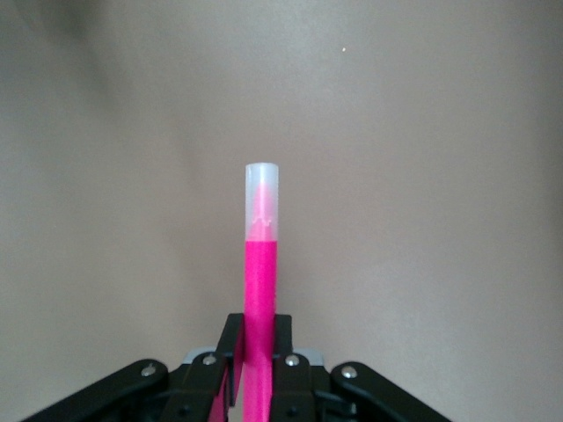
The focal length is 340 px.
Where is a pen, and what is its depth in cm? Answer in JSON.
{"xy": [261, 265], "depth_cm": 14.6}
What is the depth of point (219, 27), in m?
0.325
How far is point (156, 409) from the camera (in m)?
0.106
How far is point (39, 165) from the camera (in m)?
0.354
